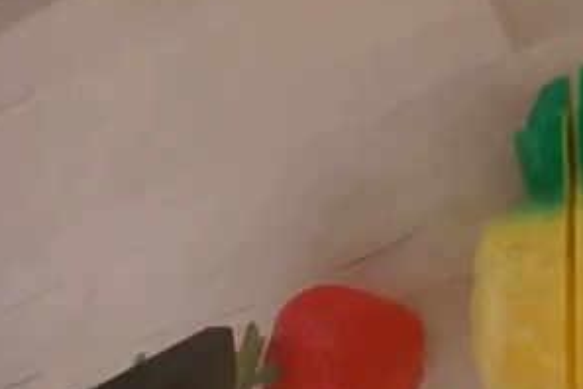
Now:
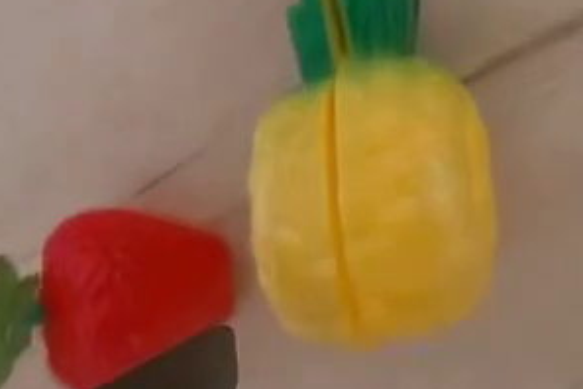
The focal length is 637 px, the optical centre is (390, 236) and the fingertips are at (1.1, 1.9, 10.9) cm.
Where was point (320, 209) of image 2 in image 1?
[558, 319]
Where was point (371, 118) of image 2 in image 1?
out of view
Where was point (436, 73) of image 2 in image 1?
out of view
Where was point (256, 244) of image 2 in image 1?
[483, 337]
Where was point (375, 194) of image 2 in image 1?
out of view
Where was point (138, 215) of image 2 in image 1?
[359, 293]
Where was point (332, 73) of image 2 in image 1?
[568, 201]
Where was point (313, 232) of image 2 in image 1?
[547, 338]
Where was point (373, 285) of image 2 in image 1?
out of view
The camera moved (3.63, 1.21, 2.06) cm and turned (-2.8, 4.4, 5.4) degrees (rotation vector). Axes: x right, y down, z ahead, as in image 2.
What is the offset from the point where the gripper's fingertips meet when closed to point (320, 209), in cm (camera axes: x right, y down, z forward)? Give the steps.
Match in image 1: (558, 319)
Lens distortion: small
Without the rotation = (558, 319) rotated by (2.8, -4.4, -5.4) degrees = (511, 273)
Parallax in x = 511 - 320 = 191 px
Pixels from centre = 511 - 390 = 121 px
Depth = (focal length * move right - pixels from centre * move ahead) / parallax = (637 * 3.63 - 121 * 2.06) / 191 = (2312.31 - 249.26) / 191 = 2063.05 / 191 = 10.8 cm
Right of the camera = (x - centre x) * depth / focal length = (320 - 390) * 10.8 / 637 = -1.2 cm
Down from the camera = (y - centre y) * depth / focal length = (209 - 236) * 10.8 / 637 = -0.5 cm
From the fingertips = (right, down, depth) - fingertips = (-1.2, -0.5, 10.8) - (1.1, 1.9, 10.9) = (-2.3, -2.4, -0.1) cm
Between the fingers? no
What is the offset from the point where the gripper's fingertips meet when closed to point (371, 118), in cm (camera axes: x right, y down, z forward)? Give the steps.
Match in image 1: out of view, so can't triangulate
Depth by eye ~ 10.9 cm
Right of the camera = (x - centre x) * depth / focal length = (371 - 390) * 10.9 / 637 = -0.3 cm
Down from the camera = (y - centre y) * depth / focal length = (118 - 236) * 10.9 / 637 = -2.0 cm
From the fingertips = (right, down, depth) - fingertips = (-0.3, -2.0, 10.9) - (1.1, 1.9, 10.9) = (-1.4, -3.9, 0.0) cm
Between the fingers? no
